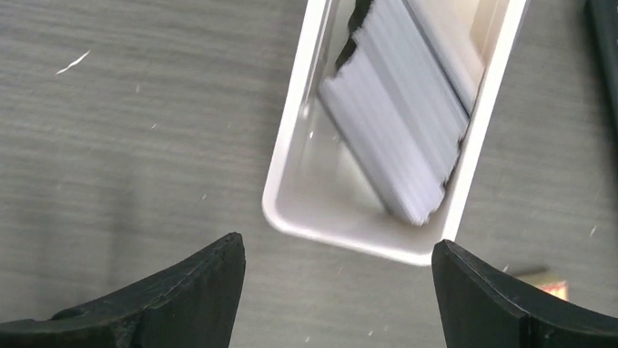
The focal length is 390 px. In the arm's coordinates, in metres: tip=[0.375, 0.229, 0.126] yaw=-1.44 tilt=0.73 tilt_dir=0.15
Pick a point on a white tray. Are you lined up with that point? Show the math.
White tray: at (322, 208)
Spot straight below the gripper: (343, 202)
Offset right in the picture ~ -0.012 m
Offset up in the picture ~ 0.000 m
Picture right, in the arm's axes = (cos(yaw), sin(yaw)) = (cos(-1.44), sin(-1.44)) = (0.130, -0.991)
Picture up, in the arm's axes = (-sin(yaw), cos(yaw)) = (0.991, 0.130)
Move = offset right * picture right + offset up * picture up = -0.012 * (0.130, -0.991) + 0.000 * (0.991, 0.130) = (-0.002, 0.012) m
Target = tip + move = (0.375, 0.229) + (-0.002, 0.012) = (0.373, 0.241) m
Distance to move = sqrt((-0.002)**2 + 0.012**2) = 0.012 m
Lined up (within 0.02 m)? 0.012 < 0.02, so yes
